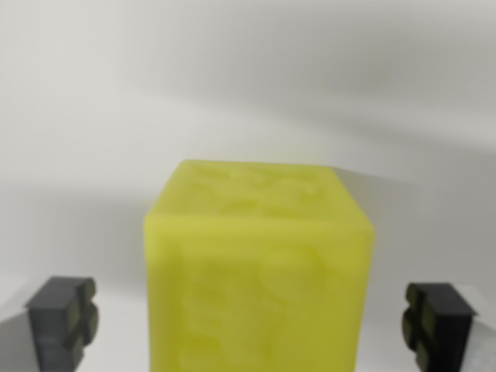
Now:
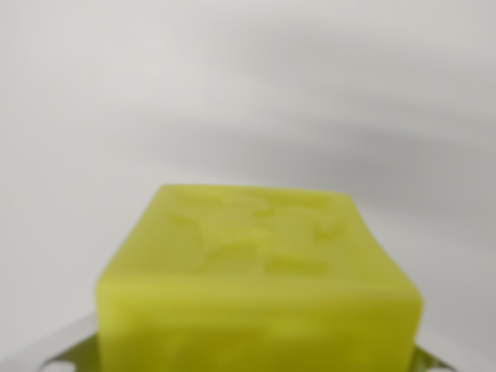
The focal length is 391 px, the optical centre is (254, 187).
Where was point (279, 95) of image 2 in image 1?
[307, 134]
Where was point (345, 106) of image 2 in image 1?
[471, 159]
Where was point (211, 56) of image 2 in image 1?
[132, 36]
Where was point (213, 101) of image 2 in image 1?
[145, 147]
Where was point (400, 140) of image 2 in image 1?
out of view
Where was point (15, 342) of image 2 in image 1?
out of view
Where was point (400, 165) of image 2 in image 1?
out of view
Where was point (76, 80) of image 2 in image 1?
out of view
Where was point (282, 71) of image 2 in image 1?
[316, 75]
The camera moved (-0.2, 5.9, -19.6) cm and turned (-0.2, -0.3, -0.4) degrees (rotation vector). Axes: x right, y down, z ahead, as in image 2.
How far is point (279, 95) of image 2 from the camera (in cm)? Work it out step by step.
Match in image 1: (307, 134)
Lens distortion: small
With the camera's turn undone = (307, 134) rotated by (0.2, 0.3, 0.4) degrees = (309, 133)
Parallax in y = 133 − 95 = 38 px
Pixels from centre = 133 − 187 = -54 px
Depth = (focal length × move down − pixels from centre × move ahead) ÷ parallax = (391 × 5.9 − (-54) × (-19.6)) ÷ 38 = (2306.9 − 1058.4) ÷ 38 = 1248.5 ÷ 38 = 32.9 cm
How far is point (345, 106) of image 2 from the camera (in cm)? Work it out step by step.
Match in image 1: (471, 159)
Lens distortion: small
With the camera's turn undone = (471, 159) rotated by (0.2, 0.3, 0.4) degrees = (474, 159)
Parallax in x = 474 − 345 = 129 px
Pixels from centre = 474 − 254 = 220 px
Depth = (focal length × move right − pixels from centre × move ahead) ÷ parallax = (391 × (-0.2) − 220 × (-19.6)) ÷ 129 = (-78.2 − (-4312)) ÷ 129 = 4233.8 ÷ 129 = 32.8 cm
